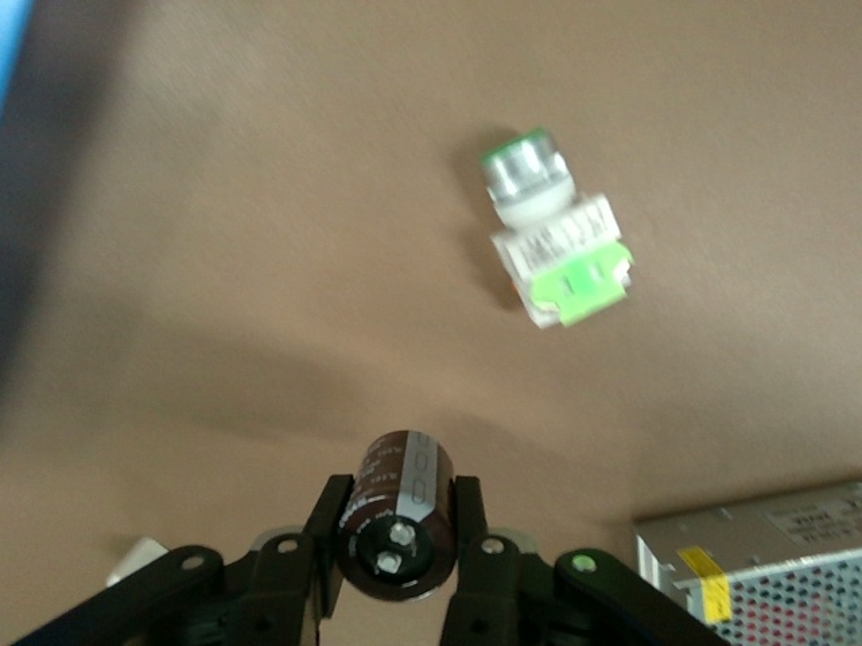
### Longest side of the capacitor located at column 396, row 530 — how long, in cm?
4.9

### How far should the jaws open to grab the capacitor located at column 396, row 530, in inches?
1.1

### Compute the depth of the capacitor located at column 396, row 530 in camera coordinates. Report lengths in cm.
12.7

